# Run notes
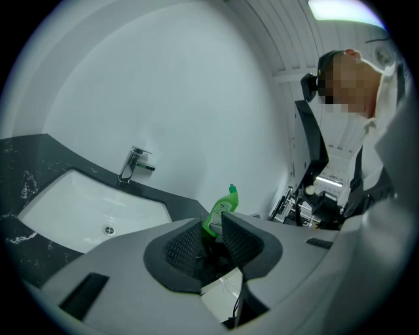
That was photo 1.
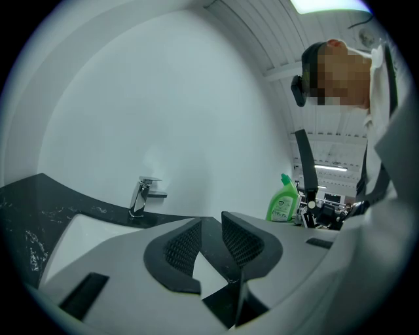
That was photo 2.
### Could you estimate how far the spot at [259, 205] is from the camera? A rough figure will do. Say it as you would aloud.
one thousand two hundred fifty-seven millimetres

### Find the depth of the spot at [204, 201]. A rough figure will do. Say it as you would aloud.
six hundred nineteen millimetres

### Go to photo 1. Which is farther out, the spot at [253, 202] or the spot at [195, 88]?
the spot at [253, 202]

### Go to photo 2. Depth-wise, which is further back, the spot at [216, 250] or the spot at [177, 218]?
the spot at [177, 218]

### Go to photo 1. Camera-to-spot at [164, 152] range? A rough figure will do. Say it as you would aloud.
five hundred two millimetres

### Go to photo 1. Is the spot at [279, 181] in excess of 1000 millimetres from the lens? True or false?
true

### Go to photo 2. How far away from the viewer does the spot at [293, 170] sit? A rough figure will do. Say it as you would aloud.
three thousand four hundred eighty-four millimetres

